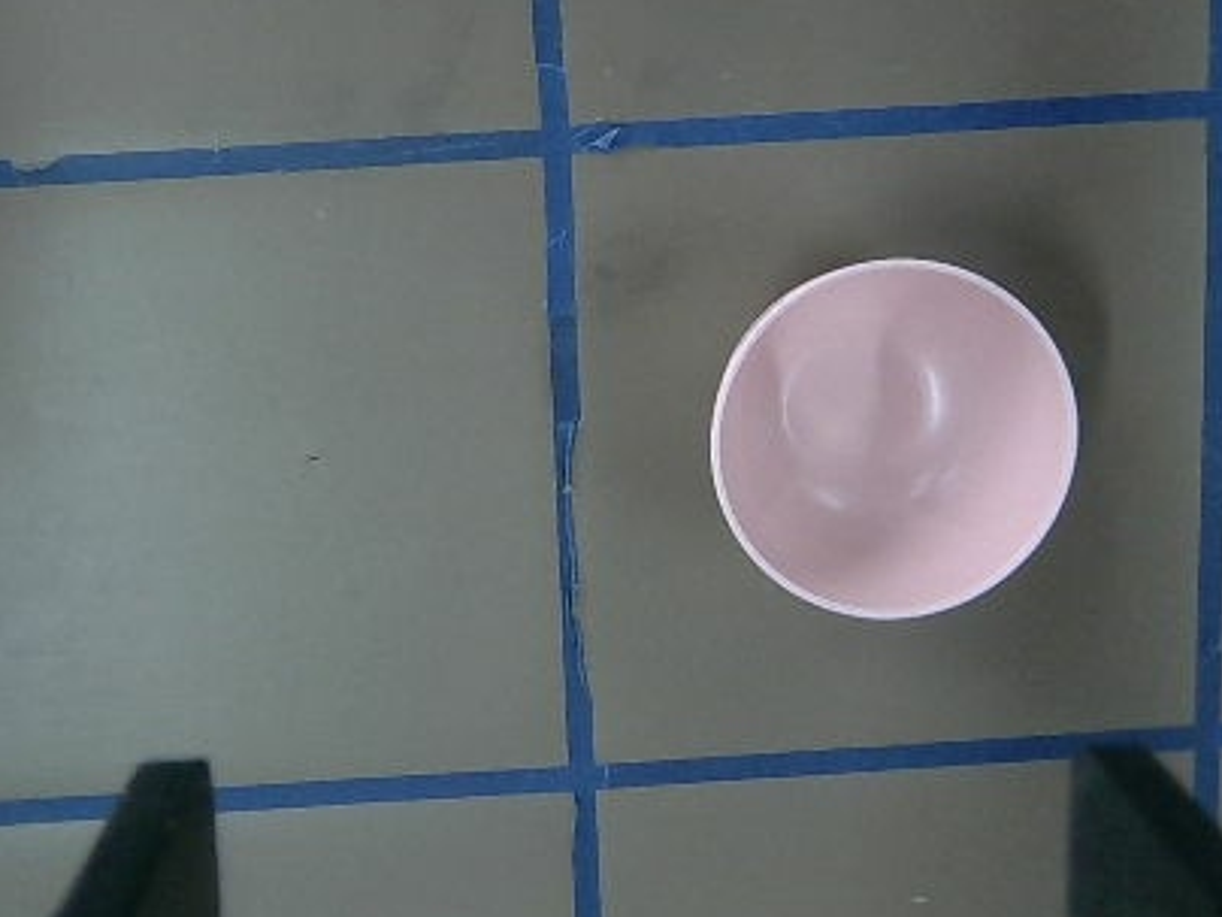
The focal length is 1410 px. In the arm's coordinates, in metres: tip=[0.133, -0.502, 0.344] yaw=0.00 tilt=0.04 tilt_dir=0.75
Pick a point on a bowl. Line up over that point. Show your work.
Bowl: at (896, 428)
Going straight down, the gripper lands at: (544, 368)
Offset right in the image ≈ 0.126 m
Offset up in the image ≈ -0.025 m
Image right, in the arm's axes = (cos(yaw), sin(yaw)) = (cos(0.00), sin(0.00)) = (1.000, 0.000)
Image up, in the arm's axes = (-sin(yaw), cos(yaw)) = (0.000, 1.000)
Move = offset right × image right + offset up × image up = 0.126 × (1.000, 0.000) + (-0.025) × (0.000, 1.000) = (0.126, -0.025) m
Target = tip + move = (0.133, -0.502) + (0.126, -0.025) = (0.259, -0.527) m
Length of the move = √(0.126² + (-0.025)²) = 0.128 m
Lined up before moving (within 0.02 m)? 0.128 ≥ 0.02, so no
